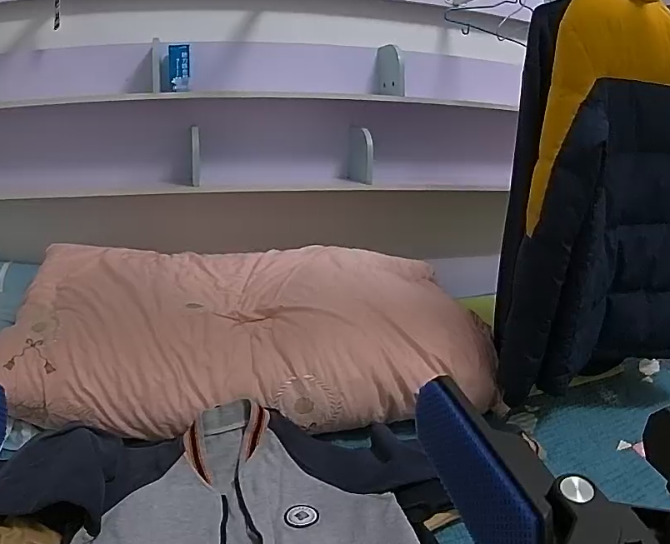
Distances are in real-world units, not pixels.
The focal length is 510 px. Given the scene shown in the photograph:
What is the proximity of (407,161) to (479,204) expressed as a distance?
0.902 ft

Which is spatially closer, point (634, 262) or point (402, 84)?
point (634, 262)

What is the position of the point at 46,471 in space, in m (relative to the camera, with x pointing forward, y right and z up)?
(0.572, -0.372, -0.280)

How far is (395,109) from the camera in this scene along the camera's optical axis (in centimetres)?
139.0

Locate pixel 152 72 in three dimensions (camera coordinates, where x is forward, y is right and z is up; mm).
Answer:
(1191, -459, 519)

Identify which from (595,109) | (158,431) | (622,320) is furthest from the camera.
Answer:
(622,320)

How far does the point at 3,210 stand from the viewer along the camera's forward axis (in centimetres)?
118.3

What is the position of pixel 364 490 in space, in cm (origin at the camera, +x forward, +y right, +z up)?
(72.0, 5.7, -32.5)

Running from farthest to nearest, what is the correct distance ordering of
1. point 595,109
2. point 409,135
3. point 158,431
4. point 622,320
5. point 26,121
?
point 409,135, point 26,121, point 622,320, point 158,431, point 595,109

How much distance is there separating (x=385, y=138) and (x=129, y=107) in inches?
27.79

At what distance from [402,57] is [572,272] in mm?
772

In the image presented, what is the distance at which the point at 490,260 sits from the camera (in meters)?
1.615

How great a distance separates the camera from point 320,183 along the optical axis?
1314 mm

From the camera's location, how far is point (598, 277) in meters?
0.812

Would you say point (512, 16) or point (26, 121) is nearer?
point (26, 121)

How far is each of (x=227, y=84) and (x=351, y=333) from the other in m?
0.772

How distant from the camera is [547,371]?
841 millimetres

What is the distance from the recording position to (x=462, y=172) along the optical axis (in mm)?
1505

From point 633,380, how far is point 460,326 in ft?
1.853

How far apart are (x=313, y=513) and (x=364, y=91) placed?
1.106 meters

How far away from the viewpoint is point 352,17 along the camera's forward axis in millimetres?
1341

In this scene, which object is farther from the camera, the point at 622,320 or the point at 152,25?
the point at 152,25

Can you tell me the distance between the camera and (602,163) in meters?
0.695
